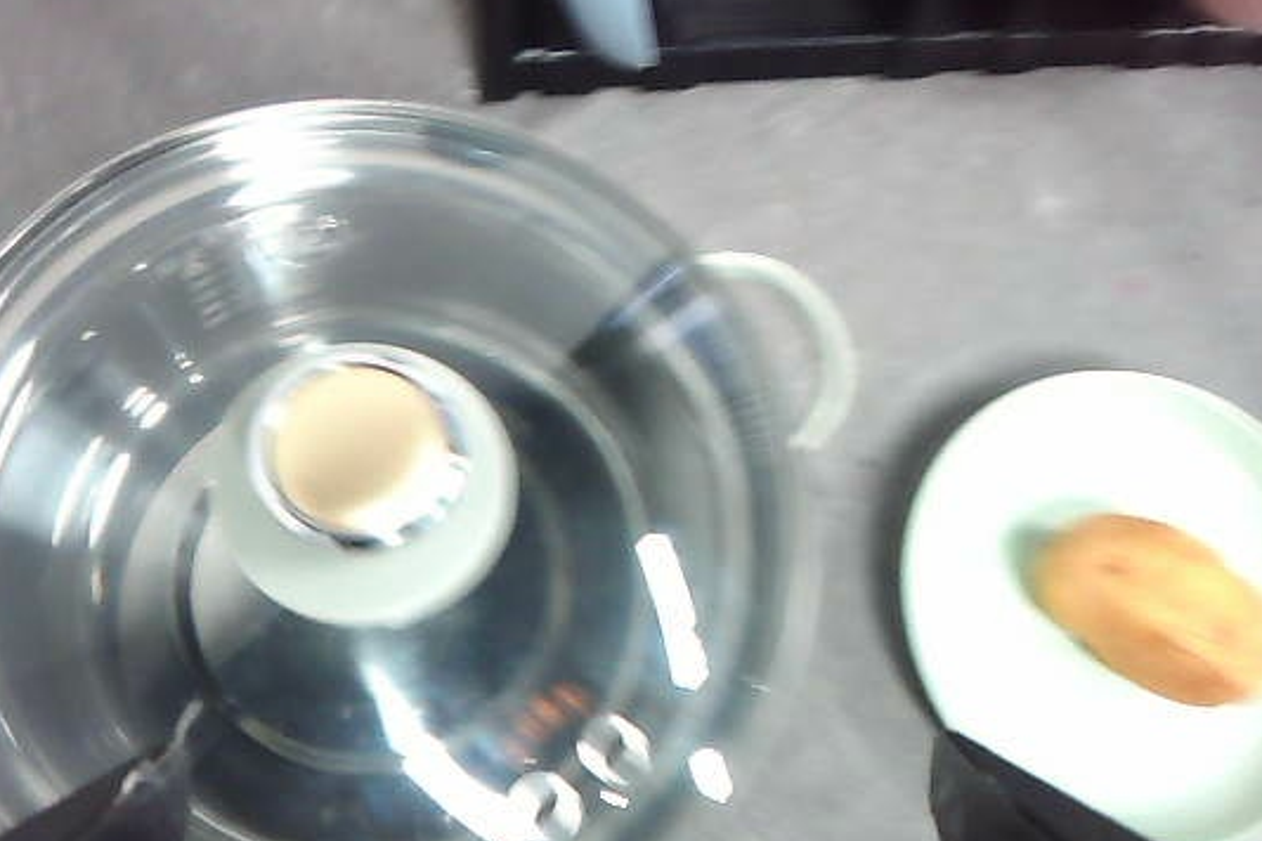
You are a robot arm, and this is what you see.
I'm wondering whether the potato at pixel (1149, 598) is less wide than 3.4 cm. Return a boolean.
False
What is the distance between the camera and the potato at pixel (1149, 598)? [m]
0.411 m
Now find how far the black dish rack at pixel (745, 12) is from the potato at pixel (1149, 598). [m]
0.314 m
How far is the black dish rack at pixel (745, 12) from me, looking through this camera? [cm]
50.3 cm
